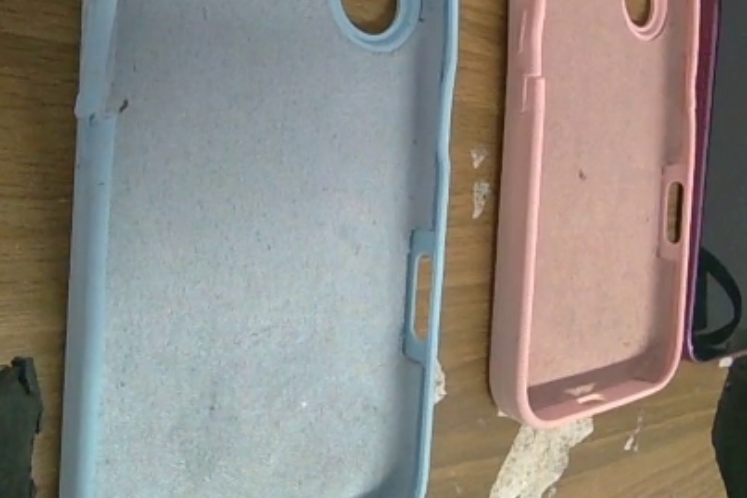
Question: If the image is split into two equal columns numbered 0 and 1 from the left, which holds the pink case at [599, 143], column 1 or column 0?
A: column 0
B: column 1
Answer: B: column 1

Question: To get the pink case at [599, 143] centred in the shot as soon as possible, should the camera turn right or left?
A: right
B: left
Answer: A: right

